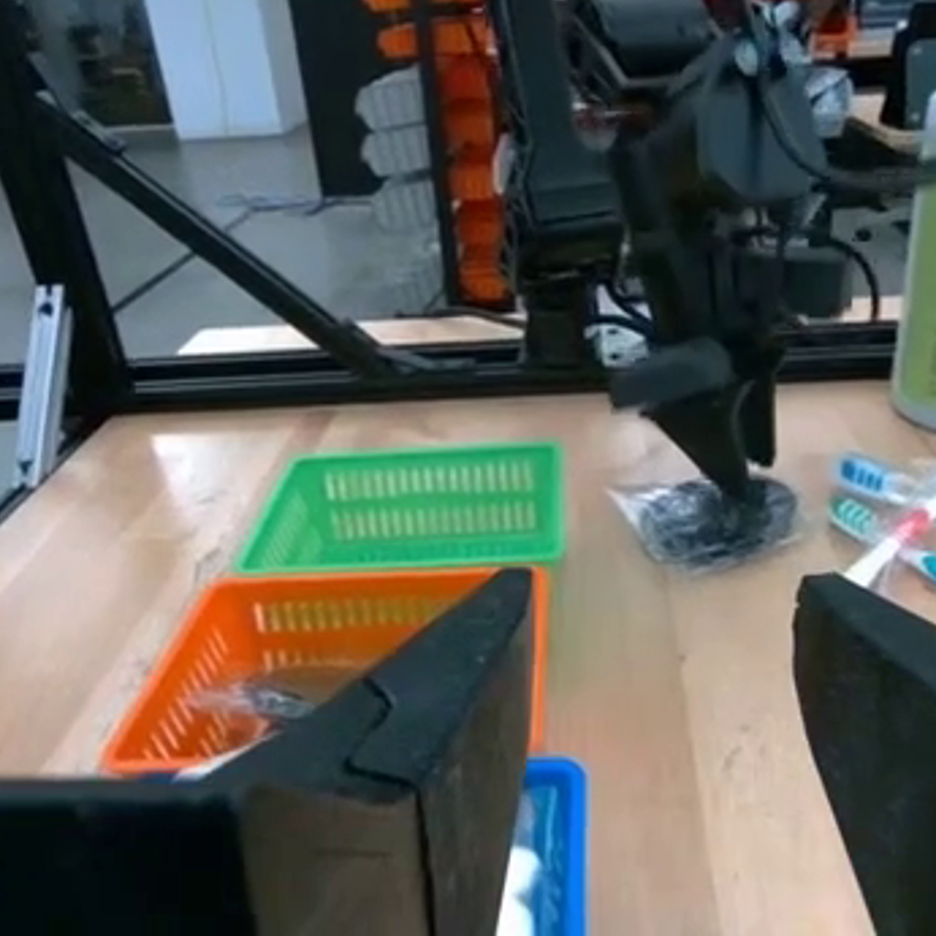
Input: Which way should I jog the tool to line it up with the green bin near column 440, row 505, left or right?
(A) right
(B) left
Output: (B)
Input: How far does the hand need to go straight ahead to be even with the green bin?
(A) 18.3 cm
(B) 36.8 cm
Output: (B)
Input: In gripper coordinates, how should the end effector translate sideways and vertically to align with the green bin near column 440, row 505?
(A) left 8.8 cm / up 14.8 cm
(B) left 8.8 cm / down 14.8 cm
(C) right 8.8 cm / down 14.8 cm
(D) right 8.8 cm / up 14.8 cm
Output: (B)
